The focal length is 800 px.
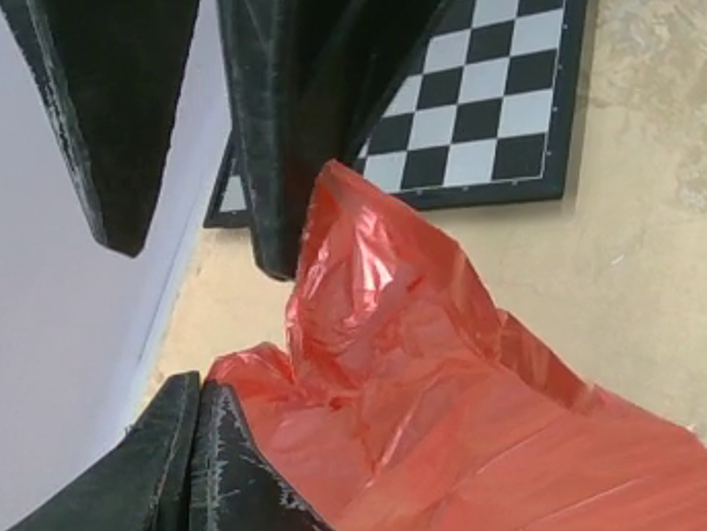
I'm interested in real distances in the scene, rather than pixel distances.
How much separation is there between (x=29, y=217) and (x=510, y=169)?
1.247 ft

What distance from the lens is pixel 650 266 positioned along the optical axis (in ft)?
1.69

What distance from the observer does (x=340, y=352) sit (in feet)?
0.54

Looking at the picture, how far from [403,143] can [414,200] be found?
0.183 feet

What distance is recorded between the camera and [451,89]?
0.63 metres

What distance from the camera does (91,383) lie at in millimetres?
689

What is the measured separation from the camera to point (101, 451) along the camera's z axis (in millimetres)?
688

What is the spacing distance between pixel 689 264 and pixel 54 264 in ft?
1.56

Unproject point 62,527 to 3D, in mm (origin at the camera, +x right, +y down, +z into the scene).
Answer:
(-30, 27, 78)

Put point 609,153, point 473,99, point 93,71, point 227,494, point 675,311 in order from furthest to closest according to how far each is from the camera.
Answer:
point 473,99, point 609,153, point 675,311, point 93,71, point 227,494

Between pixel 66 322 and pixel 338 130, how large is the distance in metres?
0.57

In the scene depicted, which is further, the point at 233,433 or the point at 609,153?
the point at 609,153

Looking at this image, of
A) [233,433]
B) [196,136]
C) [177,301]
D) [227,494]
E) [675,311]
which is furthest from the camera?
[196,136]

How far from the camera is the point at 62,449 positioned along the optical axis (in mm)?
664

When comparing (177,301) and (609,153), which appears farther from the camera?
(177,301)

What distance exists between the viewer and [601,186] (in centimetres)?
55.5

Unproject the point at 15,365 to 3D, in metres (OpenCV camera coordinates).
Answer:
(-0.276, 0.082, 0.625)

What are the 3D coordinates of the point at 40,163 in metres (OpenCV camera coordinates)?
(-0.262, -0.085, 0.643)

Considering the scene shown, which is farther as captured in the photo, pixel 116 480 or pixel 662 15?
pixel 662 15

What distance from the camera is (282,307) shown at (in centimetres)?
64.8

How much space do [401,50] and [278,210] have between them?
0.04m

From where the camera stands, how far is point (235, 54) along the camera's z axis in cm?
12.9

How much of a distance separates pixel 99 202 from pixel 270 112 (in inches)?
1.97
